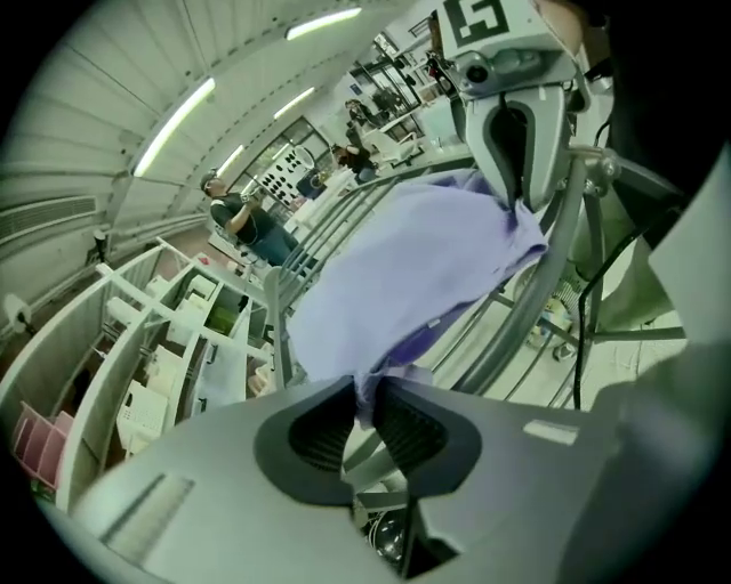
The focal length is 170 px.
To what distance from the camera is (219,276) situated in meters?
1.78

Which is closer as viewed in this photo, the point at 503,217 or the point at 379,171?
the point at 503,217

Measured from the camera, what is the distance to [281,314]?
34.3cm

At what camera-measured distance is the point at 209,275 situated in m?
1.65

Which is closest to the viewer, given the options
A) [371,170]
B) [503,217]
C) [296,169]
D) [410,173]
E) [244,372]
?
[503,217]

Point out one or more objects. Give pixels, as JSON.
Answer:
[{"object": "garment", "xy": [411, 274]}]

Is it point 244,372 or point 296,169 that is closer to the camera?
point 244,372

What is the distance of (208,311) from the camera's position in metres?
1.24

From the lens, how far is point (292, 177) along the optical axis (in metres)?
4.76

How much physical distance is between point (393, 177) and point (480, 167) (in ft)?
0.96

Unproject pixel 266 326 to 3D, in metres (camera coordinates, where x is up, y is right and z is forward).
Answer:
(-0.233, -0.665, 1.071)

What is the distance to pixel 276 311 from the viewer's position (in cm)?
35.9

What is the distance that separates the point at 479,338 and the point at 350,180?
1.47 m

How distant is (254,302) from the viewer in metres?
2.08

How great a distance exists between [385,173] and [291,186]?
11.643 ft

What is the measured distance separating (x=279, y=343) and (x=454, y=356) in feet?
2.95

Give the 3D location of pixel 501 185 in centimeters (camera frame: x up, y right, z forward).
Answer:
(9.0, 11.5, 10.8)

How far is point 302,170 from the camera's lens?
4.72 m
